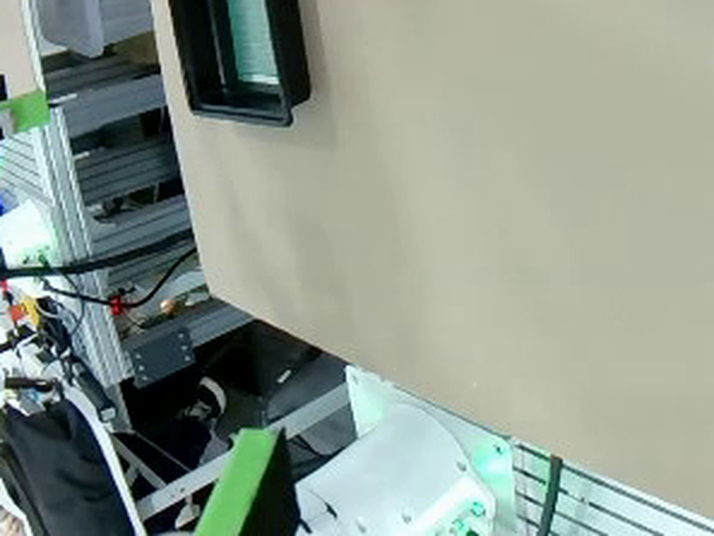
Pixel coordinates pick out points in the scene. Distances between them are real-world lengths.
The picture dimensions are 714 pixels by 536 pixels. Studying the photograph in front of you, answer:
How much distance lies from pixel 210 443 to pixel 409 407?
6.215 feet

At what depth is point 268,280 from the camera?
718 millimetres

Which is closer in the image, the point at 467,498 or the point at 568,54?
the point at 568,54

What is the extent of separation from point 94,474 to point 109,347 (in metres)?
0.287

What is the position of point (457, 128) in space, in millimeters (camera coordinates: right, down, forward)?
(56, -78, 477)

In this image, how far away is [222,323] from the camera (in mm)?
1951

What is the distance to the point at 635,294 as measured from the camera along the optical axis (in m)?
0.419

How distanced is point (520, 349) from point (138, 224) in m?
1.408

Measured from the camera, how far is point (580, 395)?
47.8cm

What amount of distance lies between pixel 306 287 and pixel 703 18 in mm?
406

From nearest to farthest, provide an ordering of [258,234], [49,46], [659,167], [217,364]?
[659,167]
[258,234]
[49,46]
[217,364]

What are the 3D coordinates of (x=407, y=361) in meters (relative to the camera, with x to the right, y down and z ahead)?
(0.035, 0.066, 0.604)

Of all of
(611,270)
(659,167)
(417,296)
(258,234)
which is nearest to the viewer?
(659,167)

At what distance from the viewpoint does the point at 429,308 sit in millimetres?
561

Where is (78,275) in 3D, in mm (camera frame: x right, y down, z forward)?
(-577, 20, 1715)

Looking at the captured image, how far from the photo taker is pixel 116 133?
2330 mm

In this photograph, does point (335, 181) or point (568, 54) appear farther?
point (335, 181)

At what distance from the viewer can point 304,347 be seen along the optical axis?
2605 mm

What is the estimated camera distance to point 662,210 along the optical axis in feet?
1.268

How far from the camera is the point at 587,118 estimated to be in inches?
15.84

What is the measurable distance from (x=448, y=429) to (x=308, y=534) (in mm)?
173

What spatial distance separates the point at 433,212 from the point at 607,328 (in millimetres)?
132

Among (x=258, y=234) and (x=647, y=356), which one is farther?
(x=258, y=234)
